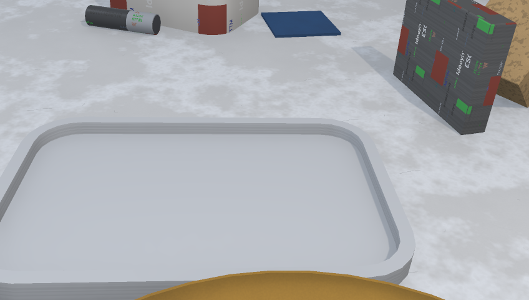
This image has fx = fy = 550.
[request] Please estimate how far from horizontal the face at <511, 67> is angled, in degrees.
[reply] 45°
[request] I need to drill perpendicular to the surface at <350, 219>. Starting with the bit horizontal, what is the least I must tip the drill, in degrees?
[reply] 90°
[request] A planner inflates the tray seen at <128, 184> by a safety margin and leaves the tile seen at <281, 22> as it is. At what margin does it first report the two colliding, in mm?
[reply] 166 mm
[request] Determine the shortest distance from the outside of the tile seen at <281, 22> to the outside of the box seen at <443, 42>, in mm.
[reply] 89 mm
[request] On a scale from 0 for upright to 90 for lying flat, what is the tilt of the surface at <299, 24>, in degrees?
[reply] 90°
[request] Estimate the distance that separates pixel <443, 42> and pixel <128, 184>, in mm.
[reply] 223 mm
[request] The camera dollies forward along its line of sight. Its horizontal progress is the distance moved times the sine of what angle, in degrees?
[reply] 58°
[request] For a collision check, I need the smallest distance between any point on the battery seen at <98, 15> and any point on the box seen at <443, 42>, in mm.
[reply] 208 mm
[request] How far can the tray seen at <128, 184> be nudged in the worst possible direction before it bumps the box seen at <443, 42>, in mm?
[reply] 69 mm
